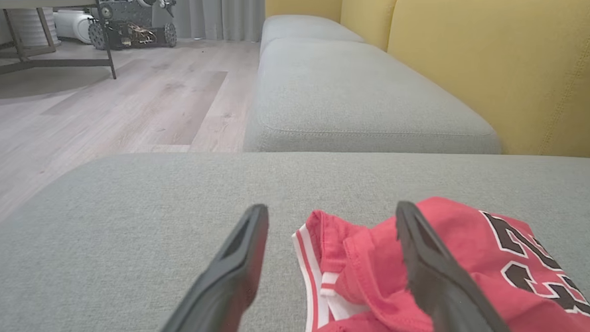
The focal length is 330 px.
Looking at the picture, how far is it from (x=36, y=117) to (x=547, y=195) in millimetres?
1875

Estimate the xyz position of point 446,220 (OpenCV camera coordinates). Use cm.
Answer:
(11.0, 3.9, 22.5)

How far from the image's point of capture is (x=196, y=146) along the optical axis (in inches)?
52.36

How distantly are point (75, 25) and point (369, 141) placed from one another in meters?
3.291

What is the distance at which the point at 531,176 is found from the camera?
407 millimetres

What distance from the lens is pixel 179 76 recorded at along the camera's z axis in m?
2.245

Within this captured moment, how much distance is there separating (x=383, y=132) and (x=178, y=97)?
4.825ft

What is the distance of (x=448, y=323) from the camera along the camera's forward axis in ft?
0.208

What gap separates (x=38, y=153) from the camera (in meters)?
1.239

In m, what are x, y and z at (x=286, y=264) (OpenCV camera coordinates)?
(-0.007, 0.082, 0.266)

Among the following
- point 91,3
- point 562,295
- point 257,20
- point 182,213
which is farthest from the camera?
point 257,20

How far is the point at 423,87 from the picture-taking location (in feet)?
2.829

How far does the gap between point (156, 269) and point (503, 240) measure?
0.894ft

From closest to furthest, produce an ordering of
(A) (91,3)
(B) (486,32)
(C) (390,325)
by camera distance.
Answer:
1. (C) (390,325)
2. (B) (486,32)
3. (A) (91,3)

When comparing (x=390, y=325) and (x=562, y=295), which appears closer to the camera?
(x=390, y=325)

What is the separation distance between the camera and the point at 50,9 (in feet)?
9.369

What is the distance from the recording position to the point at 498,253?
0.217 meters

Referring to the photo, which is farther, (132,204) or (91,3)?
(91,3)

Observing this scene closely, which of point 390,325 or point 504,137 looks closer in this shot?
point 390,325

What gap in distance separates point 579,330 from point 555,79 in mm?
634

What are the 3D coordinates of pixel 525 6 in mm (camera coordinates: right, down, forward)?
(520, -363, 688)

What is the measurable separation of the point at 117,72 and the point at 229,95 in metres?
0.899

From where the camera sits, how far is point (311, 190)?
0.368 metres
